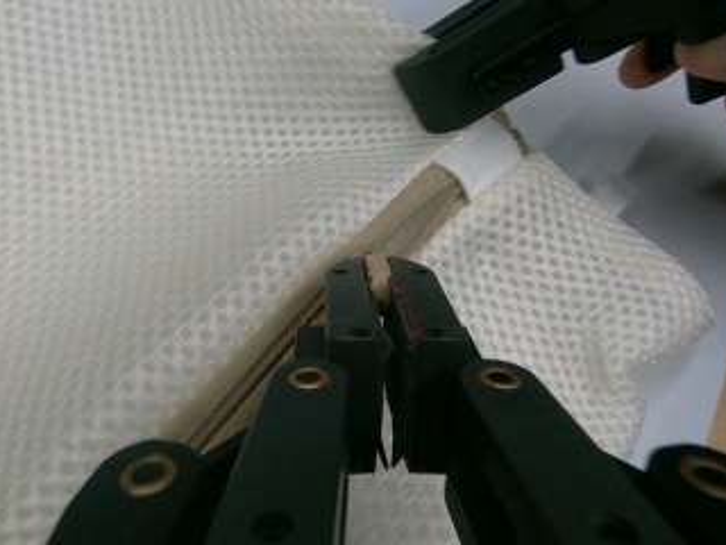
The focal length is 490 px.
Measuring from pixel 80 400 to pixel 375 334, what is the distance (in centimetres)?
5.9

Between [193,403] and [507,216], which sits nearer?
[193,403]

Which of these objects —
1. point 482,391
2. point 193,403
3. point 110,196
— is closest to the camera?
point 482,391

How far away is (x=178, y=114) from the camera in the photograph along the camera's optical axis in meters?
0.135

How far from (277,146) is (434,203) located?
0.046 meters

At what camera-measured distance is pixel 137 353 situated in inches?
3.66

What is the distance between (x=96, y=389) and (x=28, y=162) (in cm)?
7.0

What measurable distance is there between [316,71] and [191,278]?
0.244ft

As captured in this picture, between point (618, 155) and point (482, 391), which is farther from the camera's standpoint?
point (618, 155)

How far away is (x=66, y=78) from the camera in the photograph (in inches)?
5.04

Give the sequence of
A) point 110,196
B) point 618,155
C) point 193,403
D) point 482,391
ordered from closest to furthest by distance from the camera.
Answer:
point 482,391, point 193,403, point 110,196, point 618,155

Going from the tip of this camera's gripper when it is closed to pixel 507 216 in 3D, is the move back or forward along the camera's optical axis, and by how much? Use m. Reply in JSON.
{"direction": "forward", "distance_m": 0.027}

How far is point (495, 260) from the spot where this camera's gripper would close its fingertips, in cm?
3.6

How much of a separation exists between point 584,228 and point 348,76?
8.1 centimetres

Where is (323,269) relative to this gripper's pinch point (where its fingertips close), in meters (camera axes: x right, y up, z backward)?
(-0.010, 0.007, 0.006)

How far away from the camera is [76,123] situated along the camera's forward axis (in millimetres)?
127

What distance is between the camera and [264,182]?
0.419ft

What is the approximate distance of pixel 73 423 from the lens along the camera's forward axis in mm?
86

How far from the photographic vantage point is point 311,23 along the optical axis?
0.478ft

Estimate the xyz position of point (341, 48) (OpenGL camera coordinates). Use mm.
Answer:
(-7, 66, -144)

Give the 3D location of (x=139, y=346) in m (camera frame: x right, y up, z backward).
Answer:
(-0.044, -0.015, -0.094)

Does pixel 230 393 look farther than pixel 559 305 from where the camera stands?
No

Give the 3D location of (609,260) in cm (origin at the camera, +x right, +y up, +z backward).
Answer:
(6.8, 0.3, -14.1)

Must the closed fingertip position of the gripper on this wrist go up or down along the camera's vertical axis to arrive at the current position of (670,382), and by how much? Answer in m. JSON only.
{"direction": "down", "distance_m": 0.030}

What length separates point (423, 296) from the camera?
8.6 centimetres

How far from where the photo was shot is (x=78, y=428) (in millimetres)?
85
